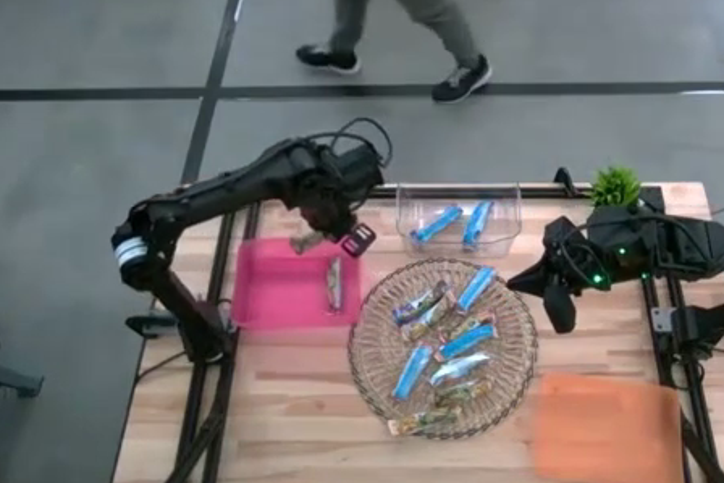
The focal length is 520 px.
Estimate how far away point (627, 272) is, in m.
0.675
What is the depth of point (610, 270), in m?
0.683
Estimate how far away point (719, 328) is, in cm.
86.1
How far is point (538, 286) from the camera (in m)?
0.748
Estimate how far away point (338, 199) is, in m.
0.818
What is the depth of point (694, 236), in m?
0.638
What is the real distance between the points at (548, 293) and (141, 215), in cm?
54.5
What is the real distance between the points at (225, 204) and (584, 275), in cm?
48.7
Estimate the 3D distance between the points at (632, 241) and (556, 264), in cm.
15.7
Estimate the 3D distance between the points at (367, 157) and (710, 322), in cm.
63.4
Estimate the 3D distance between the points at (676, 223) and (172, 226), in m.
0.648
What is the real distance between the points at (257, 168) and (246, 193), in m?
0.038
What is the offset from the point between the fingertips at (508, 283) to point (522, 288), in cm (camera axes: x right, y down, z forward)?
1.9, 0.7, -1.7
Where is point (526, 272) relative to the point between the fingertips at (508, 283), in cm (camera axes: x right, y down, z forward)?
2.4, -1.7, -1.6
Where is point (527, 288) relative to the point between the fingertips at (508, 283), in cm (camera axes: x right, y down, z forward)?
2.5, 0.6, -2.3
